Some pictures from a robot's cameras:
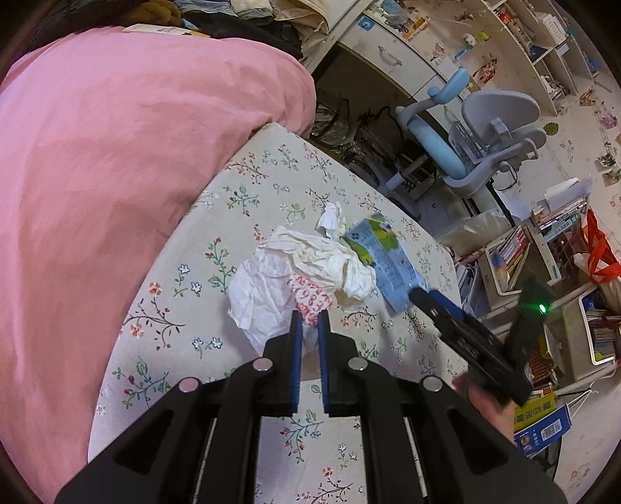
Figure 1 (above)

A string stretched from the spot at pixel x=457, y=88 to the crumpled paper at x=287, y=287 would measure 83.1 centimetres.
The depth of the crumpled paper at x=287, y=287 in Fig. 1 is 15.1 centimetres.
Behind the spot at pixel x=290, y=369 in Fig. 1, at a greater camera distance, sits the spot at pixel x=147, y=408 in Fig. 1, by 2.8 centimetres.
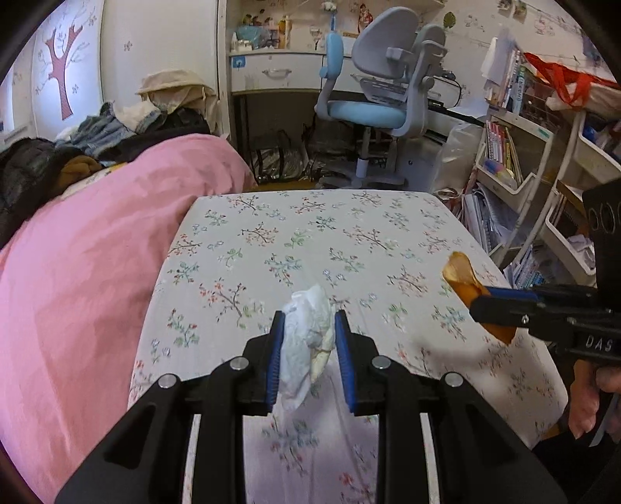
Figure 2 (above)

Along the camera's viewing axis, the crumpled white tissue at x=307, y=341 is 10.2 centimetres out.
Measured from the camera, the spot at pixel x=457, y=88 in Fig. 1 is 50.6 centimetres away.
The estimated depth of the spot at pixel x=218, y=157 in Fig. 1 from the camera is 23.4 centimetres.
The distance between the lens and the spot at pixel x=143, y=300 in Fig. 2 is 23.3 centimetres.
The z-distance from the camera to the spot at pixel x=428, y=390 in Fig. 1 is 6.4 centimetres.
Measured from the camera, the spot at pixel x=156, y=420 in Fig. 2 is 4.7 centimetres away.
